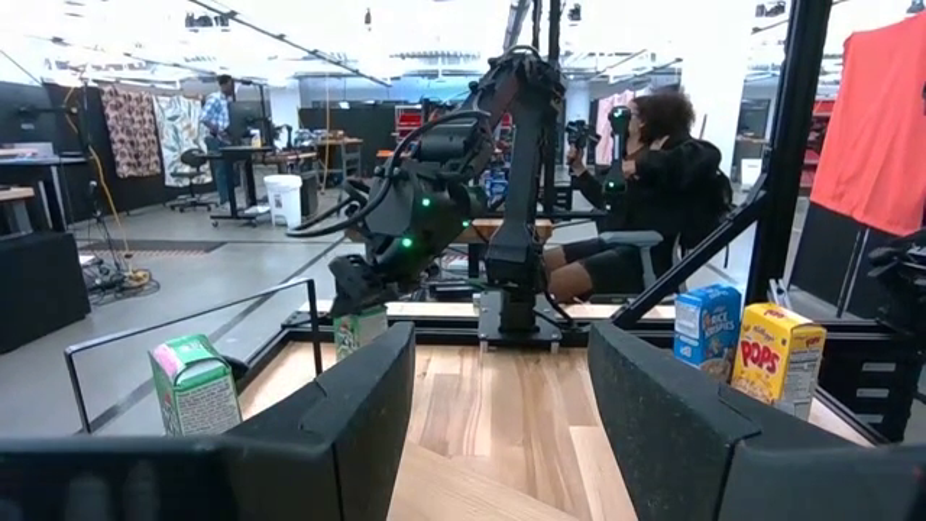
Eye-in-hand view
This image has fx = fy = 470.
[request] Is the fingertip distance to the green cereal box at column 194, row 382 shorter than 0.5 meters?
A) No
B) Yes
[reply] B
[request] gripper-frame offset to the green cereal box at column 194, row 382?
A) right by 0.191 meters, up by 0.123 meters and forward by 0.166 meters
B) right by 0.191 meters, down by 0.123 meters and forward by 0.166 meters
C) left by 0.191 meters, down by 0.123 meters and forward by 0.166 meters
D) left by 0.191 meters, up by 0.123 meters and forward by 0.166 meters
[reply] C
